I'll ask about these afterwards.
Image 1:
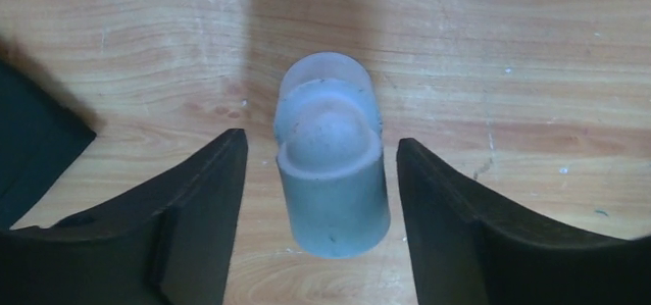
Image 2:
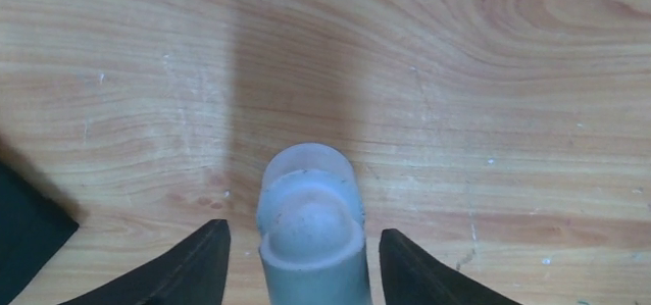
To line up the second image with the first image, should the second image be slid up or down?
up
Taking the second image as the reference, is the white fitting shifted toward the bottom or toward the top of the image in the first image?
toward the top
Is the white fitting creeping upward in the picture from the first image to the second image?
no
